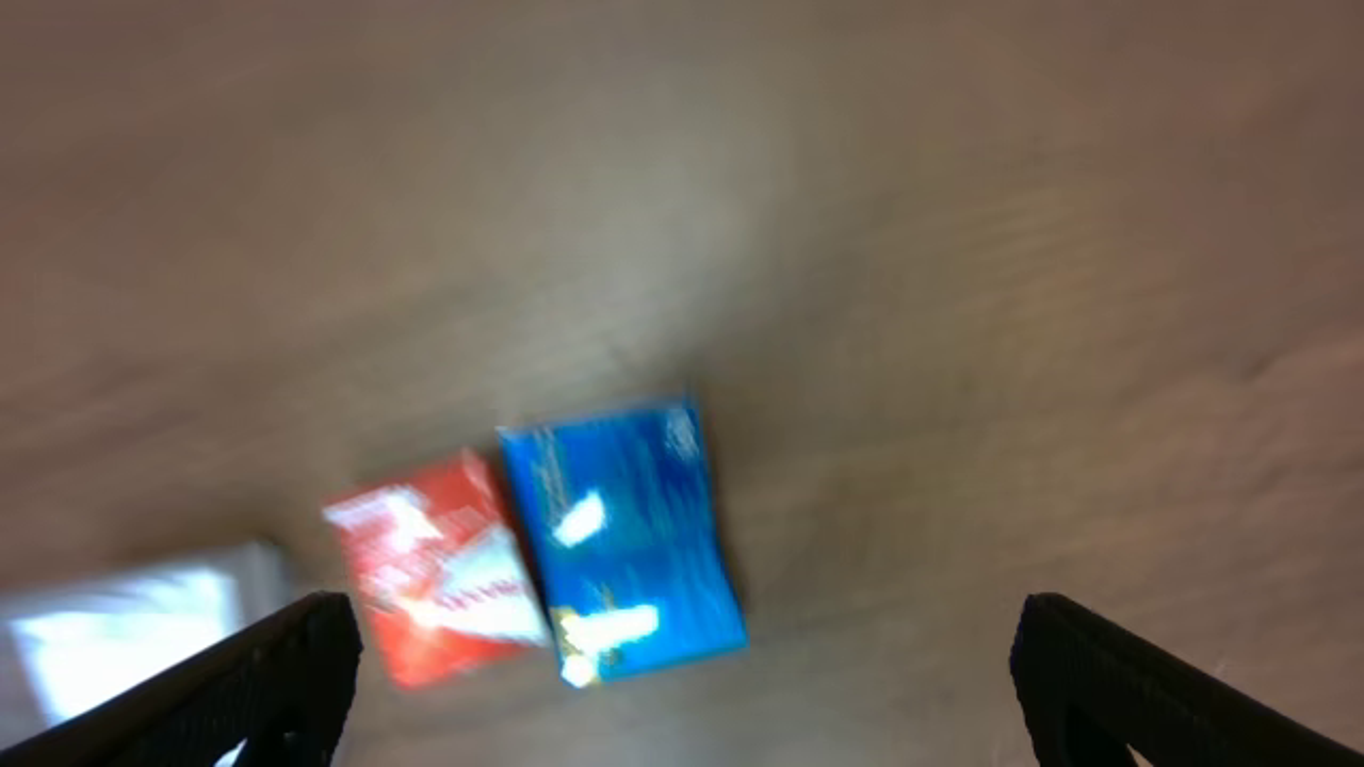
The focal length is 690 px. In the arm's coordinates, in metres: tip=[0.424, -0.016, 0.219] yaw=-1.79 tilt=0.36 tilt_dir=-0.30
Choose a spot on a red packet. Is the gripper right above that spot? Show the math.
Red packet: pixel (448, 597)
Spot straight below the gripper: (664, 432)
Error right in the image ≈ -0.093 m
Error up in the image ≈ -0.072 m
Image right, in the arm's axes = (cos(yaw), sin(yaw)) = (cos(-1.79), sin(-1.79)) = (-0.217, -0.976)
Image up, in the arm's axes = (-sin(yaw), cos(yaw)) = (0.976, -0.217)
Move = error right × image right + error up × image up = -0.093 × (-0.217, -0.976) + (-0.072) × (0.976, -0.217) = (-0.050, 0.106) m
Goal = tip + move = (0.424, -0.016) + (-0.050, 0.106) = (0.374, 0.090) m
Distance to move = √((-0.050)² + 0.106²) = 0.117 m
Lined up (within 0.02 m)? 0.117 ≥ 0.02, so no
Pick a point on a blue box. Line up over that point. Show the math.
Blue box: pixel (608, 471)
Spot straight below the gripper: (664, 432)
Error right in the image ≈ -0.023 m
Error up in the image ≈ -0.016 m
Image right, in the arm's axes = (cos(yaw), sin(yaw)) = (cos(-1.79), sin(-1.79)) = (-0.217, -0.976)
Image up, in the arm's axes = (-sin(yaw), cos(yaw)) = (0.976, -0.217)
Move = error right × image right + error up × image up = -0.023 × (-0.217, -0.976) + (-0.016) × (0.976, -0.217) = (-0.011, 0.026) m
Goal = tip + move = (0.424, -0.016) + (-0.011, 0.026) = (0.413, 0.010) m
Distance to move = √((-0.011)² + 0.026²) = 0.028 m
Already lined up (within 0.02 m)? 0.028 ≥ 0.02, so no
